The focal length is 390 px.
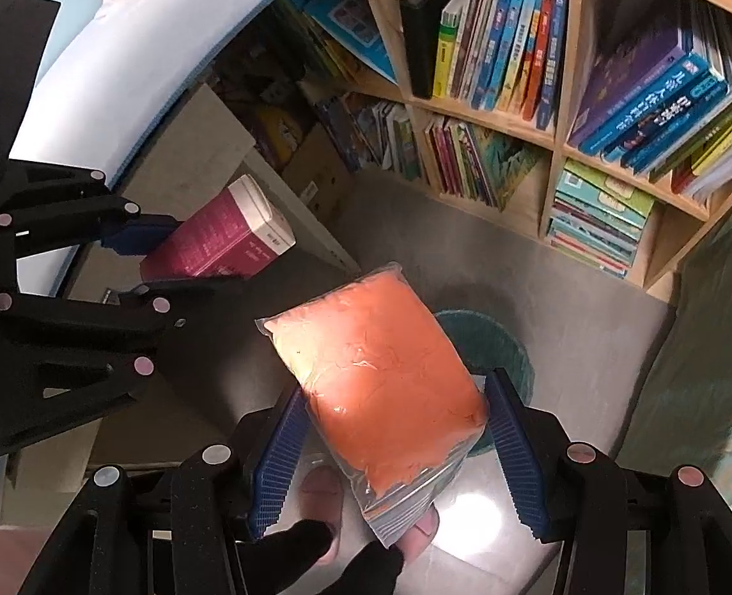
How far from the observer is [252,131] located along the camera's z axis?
756 mm

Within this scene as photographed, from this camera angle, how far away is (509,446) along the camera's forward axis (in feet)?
0.29

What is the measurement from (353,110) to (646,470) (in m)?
0.96

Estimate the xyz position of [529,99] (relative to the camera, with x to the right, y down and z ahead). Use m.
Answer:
(0.251, -0.311, 0.519)

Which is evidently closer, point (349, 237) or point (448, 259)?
point (448, 259)

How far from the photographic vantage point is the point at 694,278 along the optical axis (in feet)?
1.96

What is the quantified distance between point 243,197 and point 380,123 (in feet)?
2.52

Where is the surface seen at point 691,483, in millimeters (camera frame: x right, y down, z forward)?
(63, 39, 51)

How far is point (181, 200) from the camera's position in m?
0.41

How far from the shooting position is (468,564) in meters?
0.72

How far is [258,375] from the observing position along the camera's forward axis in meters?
1.00

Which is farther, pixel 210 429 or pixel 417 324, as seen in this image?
pixel 210 429

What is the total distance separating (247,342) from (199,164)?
70.4 cm

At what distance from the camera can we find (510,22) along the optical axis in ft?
1.30

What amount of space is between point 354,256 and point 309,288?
14.6 cm

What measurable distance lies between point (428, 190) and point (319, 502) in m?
0.83

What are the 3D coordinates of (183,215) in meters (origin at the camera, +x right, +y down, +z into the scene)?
(-0.217, -0.093, 0.419)

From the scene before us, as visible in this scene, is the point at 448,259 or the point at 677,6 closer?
the point at 677,6

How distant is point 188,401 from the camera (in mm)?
1028

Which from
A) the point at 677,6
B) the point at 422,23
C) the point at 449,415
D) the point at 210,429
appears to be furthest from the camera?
the point at 210,429

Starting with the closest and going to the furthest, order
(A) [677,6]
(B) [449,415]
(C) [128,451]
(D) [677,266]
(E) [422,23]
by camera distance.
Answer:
1. (B) [449,415]
2. (A) [677,6]
3. (E) [422,23]
4. (C) [128,451]
5. (D) [677,266]

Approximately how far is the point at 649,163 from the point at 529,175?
49.3 centimetres

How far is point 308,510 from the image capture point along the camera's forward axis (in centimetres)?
82.2
